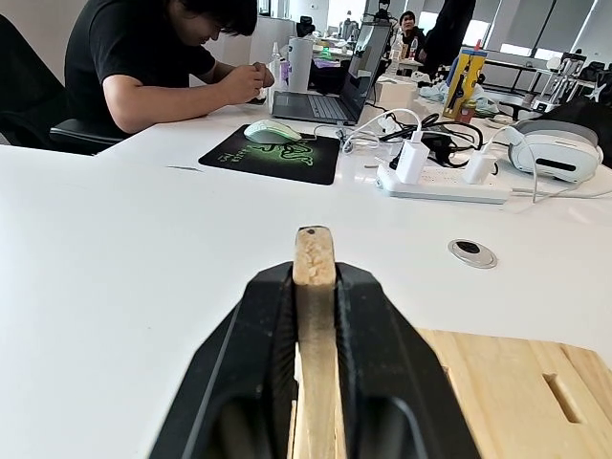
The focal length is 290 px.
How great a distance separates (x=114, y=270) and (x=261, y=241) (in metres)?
0.151

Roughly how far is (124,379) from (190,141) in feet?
1.677

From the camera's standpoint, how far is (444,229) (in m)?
0.421

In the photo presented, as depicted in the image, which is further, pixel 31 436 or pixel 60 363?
pixel 60 363

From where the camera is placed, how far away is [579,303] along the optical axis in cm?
32.3

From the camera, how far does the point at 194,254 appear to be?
1.041 feet

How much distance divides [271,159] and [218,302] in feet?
1.223

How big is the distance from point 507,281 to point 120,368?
0.392m

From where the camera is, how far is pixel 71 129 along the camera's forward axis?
756 mm

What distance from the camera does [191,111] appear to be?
0.707 metres

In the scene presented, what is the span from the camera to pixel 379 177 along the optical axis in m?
0.527

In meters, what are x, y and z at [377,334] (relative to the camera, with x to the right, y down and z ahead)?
(0.014, 0.018, 0.062)

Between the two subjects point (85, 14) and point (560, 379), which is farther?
point (85, 14)

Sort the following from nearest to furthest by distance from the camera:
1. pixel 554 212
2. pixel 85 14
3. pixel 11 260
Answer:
pixel 11 260
pixel 554 212
pixel 85 14

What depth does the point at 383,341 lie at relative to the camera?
0.061 meters

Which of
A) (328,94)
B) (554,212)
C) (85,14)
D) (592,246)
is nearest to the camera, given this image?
(592,246)

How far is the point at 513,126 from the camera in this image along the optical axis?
0.710 metres

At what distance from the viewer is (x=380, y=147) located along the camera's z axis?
2.243 feet

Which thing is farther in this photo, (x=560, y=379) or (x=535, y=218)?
(x=535, y=218)

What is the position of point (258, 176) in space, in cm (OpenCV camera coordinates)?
(-9.2, -12.8, 49.7)

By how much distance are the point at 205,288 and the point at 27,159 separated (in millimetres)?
411

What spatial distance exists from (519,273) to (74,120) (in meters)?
1.095

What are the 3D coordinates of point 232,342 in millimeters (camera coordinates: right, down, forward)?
(-17, 20, 63)
